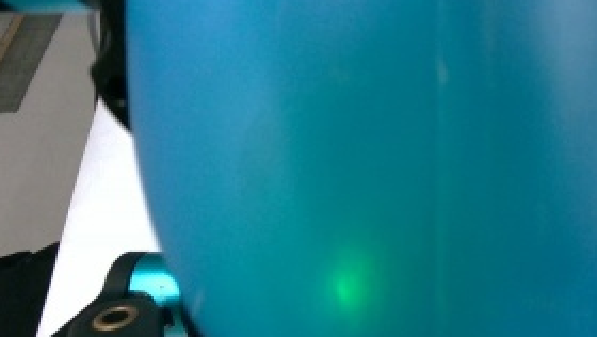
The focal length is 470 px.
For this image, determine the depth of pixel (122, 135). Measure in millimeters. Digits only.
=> 320
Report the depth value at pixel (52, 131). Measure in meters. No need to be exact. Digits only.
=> 1.24
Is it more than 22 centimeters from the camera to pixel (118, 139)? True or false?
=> True.
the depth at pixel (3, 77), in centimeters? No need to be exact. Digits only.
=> 139
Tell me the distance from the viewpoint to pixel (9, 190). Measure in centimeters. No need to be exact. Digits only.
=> 114
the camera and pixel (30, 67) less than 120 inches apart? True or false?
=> True.
